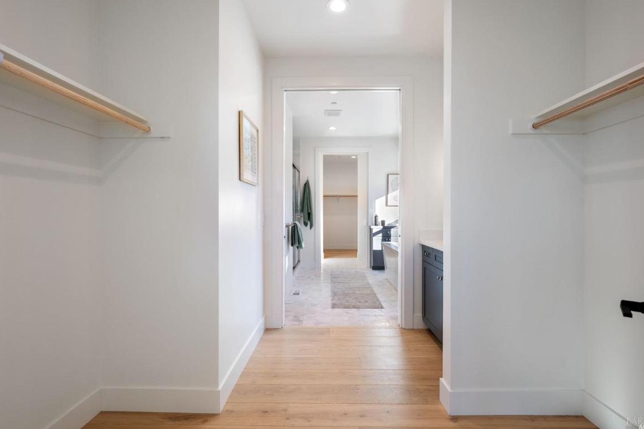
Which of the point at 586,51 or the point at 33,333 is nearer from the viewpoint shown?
the point at 33,333

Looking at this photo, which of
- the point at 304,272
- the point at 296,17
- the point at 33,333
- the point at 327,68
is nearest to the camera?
the point at 33,333

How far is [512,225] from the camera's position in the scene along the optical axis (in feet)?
5.80

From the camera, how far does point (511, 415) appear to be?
69.0 inches

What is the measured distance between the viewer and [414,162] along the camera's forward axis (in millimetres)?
3043

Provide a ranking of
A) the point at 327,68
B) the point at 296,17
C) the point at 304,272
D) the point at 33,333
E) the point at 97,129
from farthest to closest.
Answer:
the point at 304,272 > the point at 327,68 > the point at 296,17 > the point at 97,129 > the point at 33,333

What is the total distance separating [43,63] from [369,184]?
5532 millimetres

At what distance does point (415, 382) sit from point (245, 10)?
2.79 m

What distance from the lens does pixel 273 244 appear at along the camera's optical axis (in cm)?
305

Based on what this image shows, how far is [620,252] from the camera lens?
1529 mm

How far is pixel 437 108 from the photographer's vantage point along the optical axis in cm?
304

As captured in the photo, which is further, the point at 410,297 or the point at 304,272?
the point at 304,272

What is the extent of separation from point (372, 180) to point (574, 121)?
479cm

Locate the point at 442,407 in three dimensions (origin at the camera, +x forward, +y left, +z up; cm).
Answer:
(183, -67, -107)

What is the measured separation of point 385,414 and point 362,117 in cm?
418

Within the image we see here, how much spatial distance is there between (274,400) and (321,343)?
32.8 inches

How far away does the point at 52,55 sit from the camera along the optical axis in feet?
4.77

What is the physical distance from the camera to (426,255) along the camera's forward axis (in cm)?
287

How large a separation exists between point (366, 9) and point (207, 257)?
2025mm

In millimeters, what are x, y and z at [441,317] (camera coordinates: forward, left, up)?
(2463, -897, -773)

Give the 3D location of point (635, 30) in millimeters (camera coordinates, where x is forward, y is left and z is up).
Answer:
(1432, -1391, 815)

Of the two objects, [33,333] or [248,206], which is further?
[248,206]

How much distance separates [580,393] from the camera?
5.74 feet
